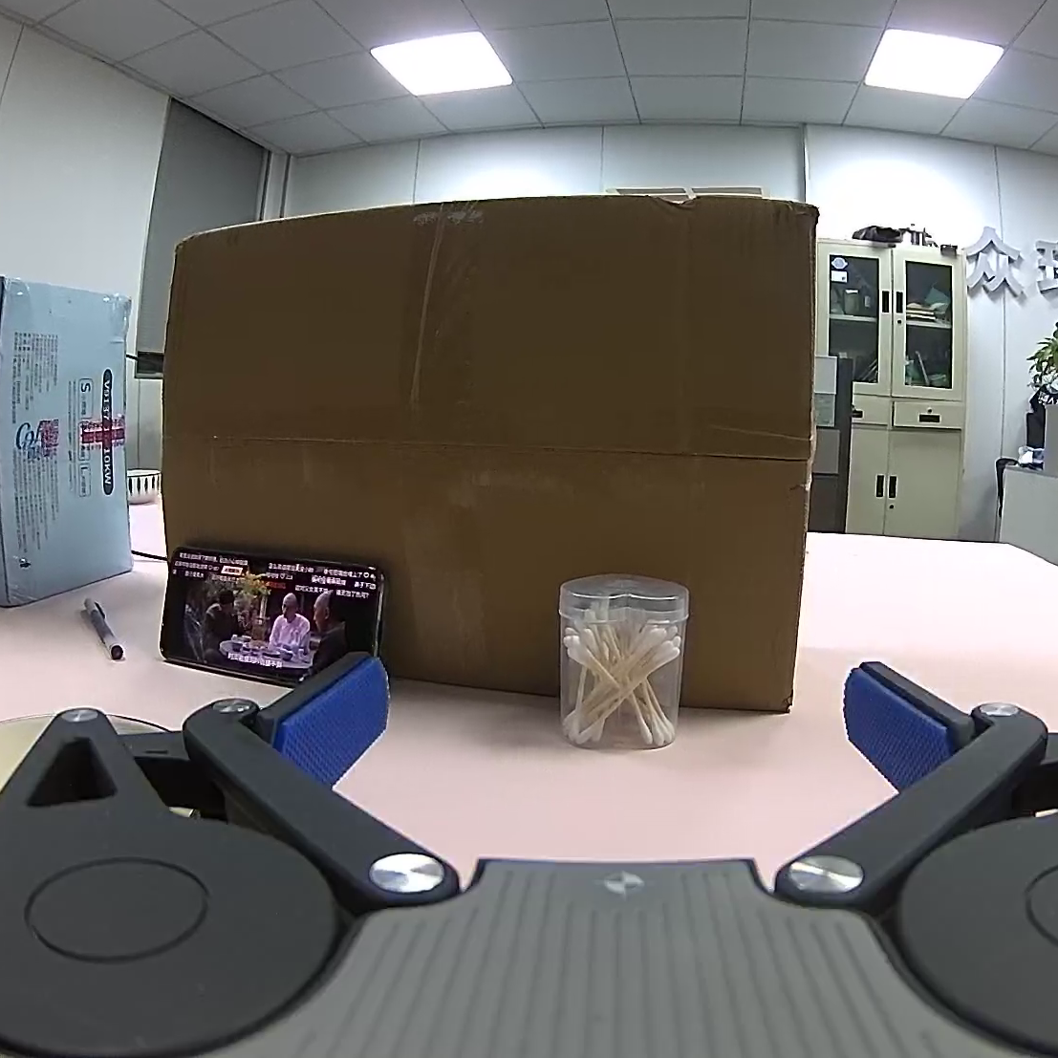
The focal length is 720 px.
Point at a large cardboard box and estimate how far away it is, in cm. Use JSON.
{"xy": [502, 399], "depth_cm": 38.2}
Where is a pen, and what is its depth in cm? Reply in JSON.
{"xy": [93, 611], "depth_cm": 44.6}
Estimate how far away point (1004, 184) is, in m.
3.586
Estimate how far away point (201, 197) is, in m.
3.458
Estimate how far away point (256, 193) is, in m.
3.999
